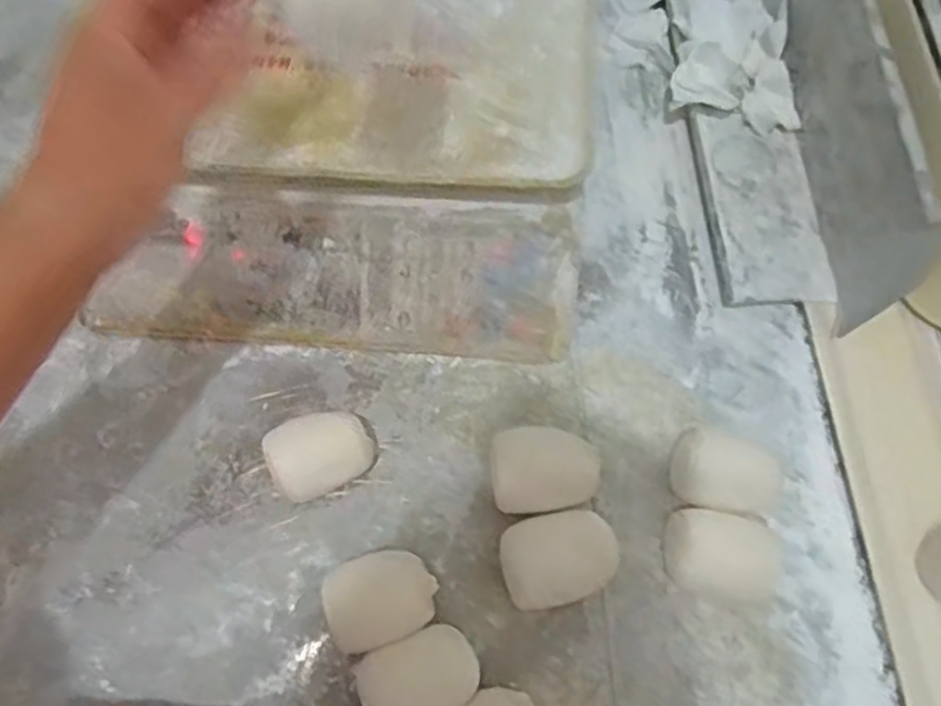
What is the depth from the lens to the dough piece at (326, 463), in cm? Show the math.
Edges: (269, 475), (369, 429)
Physical size across the view: about 6.8 cm
Size in pixels = sqrt((369 - 269)^2 + (475 - 429)^2) = 110 px
Focal length: about 730 px
Distance = focal length * physical size / size in pixels = 730 * 6.8 / 110 = 45.1 cm
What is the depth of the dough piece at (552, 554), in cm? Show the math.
Edges: (499, 561), (619, 561)
Physical size across the view: about 7.2 cm
Size in pixels = 619 - 499 = 120 px
Distance = focal length * physical size / size in pixels = 730 * 7.2 / 120 = 43.8 cm
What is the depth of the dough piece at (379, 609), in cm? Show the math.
Edges: (325, 620), (435, 577)
Physical size across the view: about 6.9 cm
Size in pixels = sqrt((435 - 325)^2 + (620 - 577)^2) = 118 px
Distance = focal length * physical size / size in pixels = 730 * 6.9 / 118 = 42.7 cm
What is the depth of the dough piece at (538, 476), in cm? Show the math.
Edges: (489, 466), (601, 466)
Physical size across the view: about 6.9 cm
Size in pixels = 601 - 489 = 112 px
Distance = focal length * physical size / size in pixels = 730 * 6.9 / 112 = 45.0 cm
